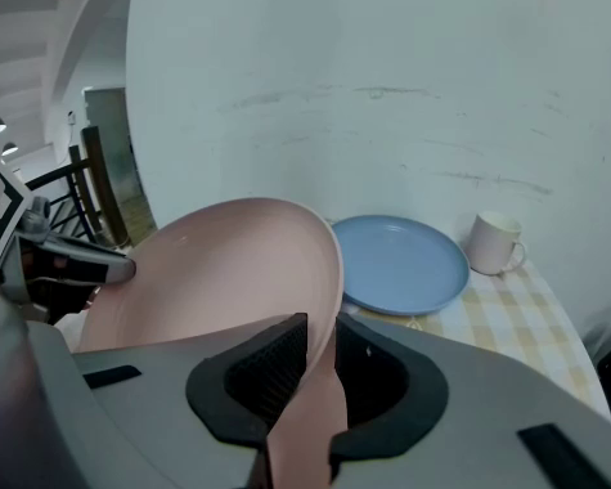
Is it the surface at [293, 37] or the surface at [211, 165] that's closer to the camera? The closer one is the surface at [293, 37].
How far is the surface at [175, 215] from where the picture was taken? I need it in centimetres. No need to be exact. Depth: 73 cm.
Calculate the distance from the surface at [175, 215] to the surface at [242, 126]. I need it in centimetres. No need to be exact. Just about 52 cm.
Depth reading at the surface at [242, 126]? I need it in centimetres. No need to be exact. Depth: 43 cm.
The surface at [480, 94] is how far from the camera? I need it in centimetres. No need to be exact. 21 cm from the camera.
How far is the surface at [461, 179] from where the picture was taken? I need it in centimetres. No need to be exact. I'd say 30 cm.
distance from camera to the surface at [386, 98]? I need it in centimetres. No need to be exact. That's 28 cm.
